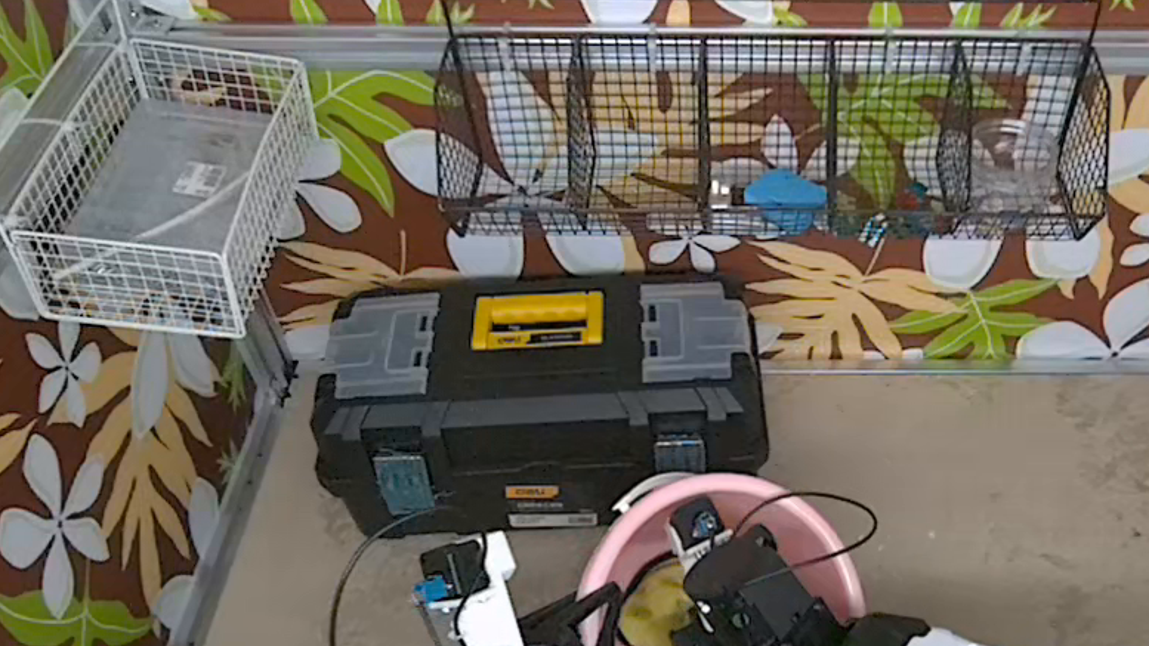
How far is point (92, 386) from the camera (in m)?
0.929
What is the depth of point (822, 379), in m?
1.245
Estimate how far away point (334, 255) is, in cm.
116.0
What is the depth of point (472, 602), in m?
0.660
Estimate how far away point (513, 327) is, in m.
1.038
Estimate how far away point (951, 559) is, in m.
1.083
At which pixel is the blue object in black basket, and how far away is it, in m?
(790, 198), 0.963 m
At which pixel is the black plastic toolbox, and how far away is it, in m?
(512, 398), 0.966 m
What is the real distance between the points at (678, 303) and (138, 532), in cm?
54.4
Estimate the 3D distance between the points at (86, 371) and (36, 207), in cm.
17.0
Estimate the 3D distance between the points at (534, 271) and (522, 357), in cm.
19.0
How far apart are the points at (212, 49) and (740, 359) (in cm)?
52.4
